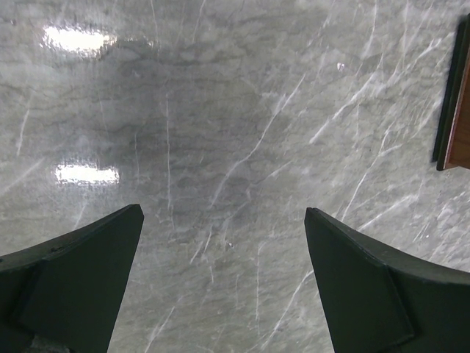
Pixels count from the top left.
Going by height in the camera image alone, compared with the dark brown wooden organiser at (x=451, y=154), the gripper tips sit lower.
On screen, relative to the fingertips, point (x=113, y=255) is lower.
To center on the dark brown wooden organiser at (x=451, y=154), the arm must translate right.
